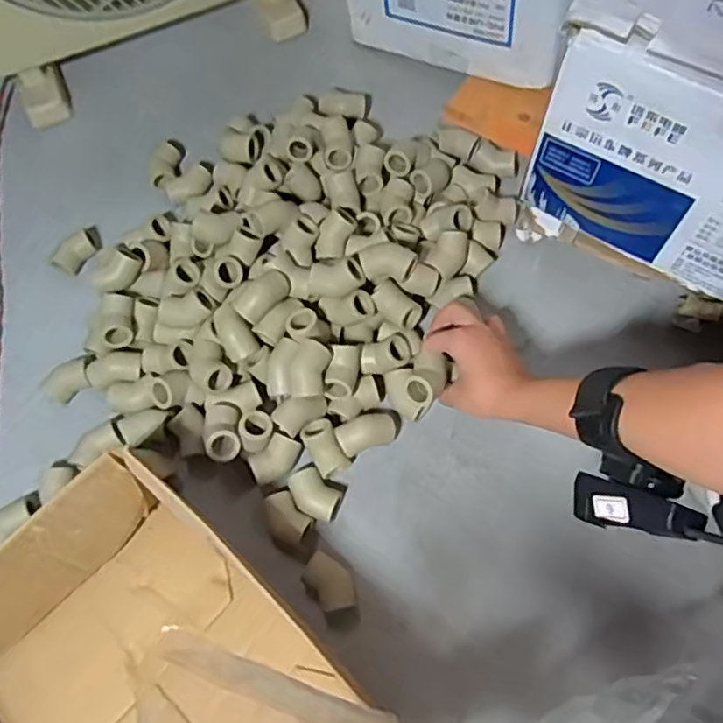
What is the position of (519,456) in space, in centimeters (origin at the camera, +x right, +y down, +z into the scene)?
(13.8, 8.3, 55.8)

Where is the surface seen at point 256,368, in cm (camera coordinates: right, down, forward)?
(-9.3, 0.7, 56.3)

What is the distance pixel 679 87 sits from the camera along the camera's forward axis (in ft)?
1.382

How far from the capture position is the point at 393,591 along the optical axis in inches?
20.51

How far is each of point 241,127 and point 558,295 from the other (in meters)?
0.370

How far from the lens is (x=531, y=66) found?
650 millimetres

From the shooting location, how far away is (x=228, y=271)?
565 millimetres

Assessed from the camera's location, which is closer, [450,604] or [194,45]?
[450,604]

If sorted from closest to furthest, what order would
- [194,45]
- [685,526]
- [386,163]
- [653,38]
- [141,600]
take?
[685,526]
[653,38]
[141,600]
[386,163]
[194,45]

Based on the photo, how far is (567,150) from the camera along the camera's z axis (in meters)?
0.523

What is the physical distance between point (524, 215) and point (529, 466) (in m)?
0.246

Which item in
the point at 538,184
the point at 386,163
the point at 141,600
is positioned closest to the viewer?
the point at 141,600

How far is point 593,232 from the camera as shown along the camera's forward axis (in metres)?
0.576

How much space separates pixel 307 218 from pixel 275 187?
6.3 cm

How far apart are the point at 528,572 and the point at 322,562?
16.9 cm

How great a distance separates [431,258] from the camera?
58.1 centimetres

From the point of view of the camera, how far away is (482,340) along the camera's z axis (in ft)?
1.615

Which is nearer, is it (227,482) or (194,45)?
(227,482)

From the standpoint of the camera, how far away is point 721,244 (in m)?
0.509

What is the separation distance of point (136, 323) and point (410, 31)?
422 millimetres

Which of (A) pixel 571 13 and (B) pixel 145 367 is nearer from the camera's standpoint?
(A) pixel 571 13

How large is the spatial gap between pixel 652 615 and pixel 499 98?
537 mm

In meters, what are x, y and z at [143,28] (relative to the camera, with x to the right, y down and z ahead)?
(-0.234, -0.358, 0.683)
